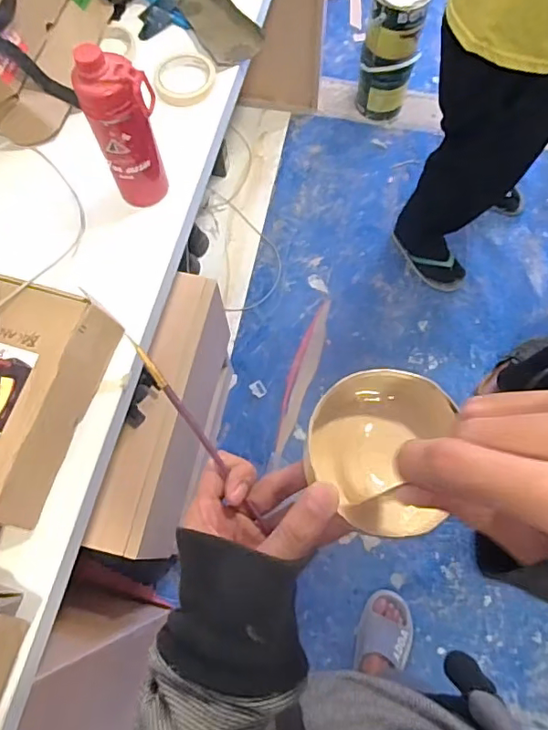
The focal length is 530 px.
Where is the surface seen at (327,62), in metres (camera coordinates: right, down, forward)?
(0.204, -1.155, 1.980)

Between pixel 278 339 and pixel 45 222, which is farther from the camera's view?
pixel 278 339

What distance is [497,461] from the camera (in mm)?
163

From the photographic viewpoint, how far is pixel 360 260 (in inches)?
65.97

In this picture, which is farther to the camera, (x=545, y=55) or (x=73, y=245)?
(x=545, y=55)

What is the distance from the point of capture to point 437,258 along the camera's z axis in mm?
1609

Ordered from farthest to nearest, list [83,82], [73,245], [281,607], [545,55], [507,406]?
[545,55]
[73,245]
[83,82]
[281,607]
[507,406]

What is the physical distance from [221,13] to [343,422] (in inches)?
34.03

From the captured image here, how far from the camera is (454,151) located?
122.6cm

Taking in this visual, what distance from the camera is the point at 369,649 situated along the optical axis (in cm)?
128.7

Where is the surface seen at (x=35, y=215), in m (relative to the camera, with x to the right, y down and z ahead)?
(-0.344, -0.216, 0.752)

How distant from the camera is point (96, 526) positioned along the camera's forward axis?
2.805 ft

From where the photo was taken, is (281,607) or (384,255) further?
(384,255)

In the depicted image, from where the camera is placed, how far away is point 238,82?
34.51 inches

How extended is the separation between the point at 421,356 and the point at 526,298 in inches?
14.09

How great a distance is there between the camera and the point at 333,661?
51.57 inches

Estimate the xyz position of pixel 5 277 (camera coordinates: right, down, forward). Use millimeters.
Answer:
(-332, -109, 651)

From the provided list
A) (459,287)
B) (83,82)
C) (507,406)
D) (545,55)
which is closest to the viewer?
(507,406)

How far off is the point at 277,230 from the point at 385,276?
382 mm

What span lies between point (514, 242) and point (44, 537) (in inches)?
61.85

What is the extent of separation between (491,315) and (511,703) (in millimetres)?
990

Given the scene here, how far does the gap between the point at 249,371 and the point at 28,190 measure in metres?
0.908

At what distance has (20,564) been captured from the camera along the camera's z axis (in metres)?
0.607
